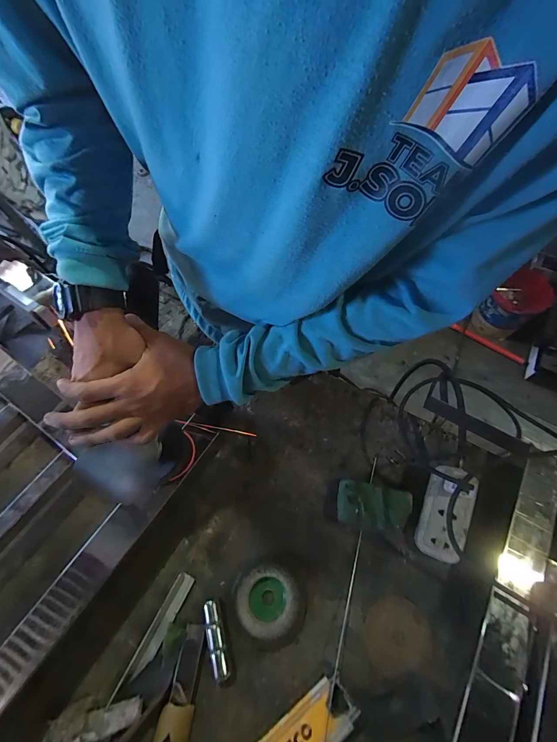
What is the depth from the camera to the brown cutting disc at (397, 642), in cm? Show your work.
Opposite edges: (392, 595), (392, 678)
Real size across the view ≈ 10.4 cm
Apparent size = 678 − 595 = 83 px
Focal length ≈ 330 px
Depth = focal length × real size ÷ apparent size = 330 × 10.4 ÷ 83 = 41.3 cm
